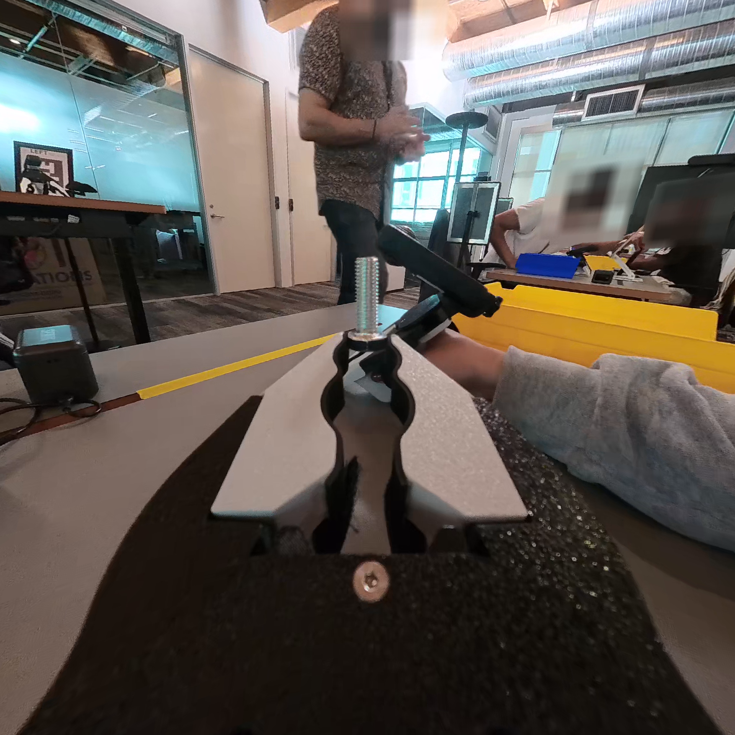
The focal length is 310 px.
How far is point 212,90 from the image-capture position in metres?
3.284

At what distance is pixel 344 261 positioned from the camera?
1575 mm

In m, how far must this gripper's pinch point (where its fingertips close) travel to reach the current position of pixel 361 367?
0.157

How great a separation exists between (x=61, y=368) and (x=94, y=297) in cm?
374.9

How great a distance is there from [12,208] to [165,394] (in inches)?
53.21

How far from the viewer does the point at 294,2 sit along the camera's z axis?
316.4cm

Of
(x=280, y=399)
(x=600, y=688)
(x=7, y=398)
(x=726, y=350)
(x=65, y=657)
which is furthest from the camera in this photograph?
(x=7, y=398)

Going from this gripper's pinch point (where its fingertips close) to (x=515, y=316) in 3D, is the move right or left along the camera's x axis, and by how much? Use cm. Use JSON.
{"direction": "right", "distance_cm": 16.9}

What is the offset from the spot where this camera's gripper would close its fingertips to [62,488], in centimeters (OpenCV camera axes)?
(-20.5, 9.6, 5.5)

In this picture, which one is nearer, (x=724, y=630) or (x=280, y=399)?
(x=280, y=399)

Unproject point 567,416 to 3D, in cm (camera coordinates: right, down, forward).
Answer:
(15.4, 3.8, 23.7)

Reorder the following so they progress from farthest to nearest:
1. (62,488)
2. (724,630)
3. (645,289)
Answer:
1. (645,289)
2. (62,488)
3. (724,630)

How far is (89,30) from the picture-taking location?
2.514 m

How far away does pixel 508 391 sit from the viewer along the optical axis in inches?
10.33

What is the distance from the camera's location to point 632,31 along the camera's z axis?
3082 millimetres

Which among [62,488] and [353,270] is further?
[353,270]

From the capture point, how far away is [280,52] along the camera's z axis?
12.030 feet

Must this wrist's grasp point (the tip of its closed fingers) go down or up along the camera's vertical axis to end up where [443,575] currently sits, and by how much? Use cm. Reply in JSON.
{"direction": "down", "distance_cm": 4.9}

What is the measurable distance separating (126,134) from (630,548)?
423.7 cm

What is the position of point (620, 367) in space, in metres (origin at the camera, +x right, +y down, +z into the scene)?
(0.192, 0.000, 0.234)

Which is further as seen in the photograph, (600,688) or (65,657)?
(65,657)

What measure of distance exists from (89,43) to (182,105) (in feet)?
2.357

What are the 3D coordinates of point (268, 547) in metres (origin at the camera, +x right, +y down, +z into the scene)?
(-0.020, 0.036, 0.062)

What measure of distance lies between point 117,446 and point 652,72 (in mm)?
5868

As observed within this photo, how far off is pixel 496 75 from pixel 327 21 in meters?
4.607

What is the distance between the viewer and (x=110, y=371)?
370 millimetres

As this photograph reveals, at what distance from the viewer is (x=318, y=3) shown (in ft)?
9.993
